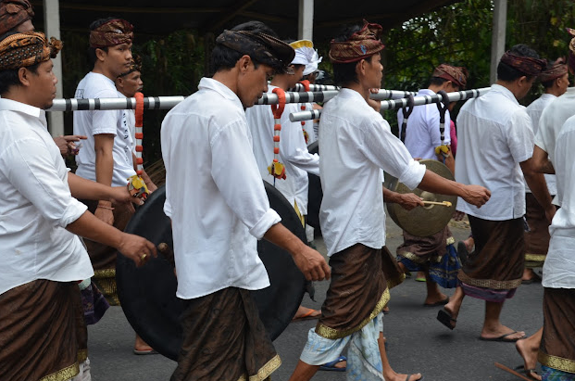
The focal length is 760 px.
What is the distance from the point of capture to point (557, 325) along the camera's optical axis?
3.26 m

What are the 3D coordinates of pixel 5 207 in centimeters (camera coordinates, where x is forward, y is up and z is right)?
(285, -6, -106)

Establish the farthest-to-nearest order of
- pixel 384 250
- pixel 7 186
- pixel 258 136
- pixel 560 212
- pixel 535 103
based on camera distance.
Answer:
pixel 535 103
pixel 258 136
pixel 384 250
pixel 560 212
pixel 7 186

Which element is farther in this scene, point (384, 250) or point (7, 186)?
point (384, 250)

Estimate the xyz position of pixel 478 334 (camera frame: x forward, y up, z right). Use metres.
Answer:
(5.05, -0.95, 1.27)

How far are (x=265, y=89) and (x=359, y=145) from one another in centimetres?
75

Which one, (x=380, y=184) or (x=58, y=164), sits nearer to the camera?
(x=58, y=164)

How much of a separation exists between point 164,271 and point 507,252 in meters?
2.36

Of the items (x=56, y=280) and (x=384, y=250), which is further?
(x=384, y=250)

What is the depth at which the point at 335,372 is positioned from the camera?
4369mm

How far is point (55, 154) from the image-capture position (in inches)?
114

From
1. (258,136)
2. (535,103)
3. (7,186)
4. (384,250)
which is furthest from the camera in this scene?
(535,103)

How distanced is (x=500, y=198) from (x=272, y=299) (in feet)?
6.04

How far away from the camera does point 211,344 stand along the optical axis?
2.91 metres

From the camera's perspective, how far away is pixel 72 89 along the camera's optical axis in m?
10.2

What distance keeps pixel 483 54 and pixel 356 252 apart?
8115 millimetres

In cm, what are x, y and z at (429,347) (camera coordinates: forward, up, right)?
(479, -99, 89)

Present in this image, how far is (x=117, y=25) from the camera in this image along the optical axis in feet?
14.5

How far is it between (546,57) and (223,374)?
936cm

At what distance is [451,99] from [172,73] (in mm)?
6053

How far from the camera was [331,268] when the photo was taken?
3765mm

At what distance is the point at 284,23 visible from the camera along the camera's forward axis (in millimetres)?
10387

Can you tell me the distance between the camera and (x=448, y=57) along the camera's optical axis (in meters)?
12.0
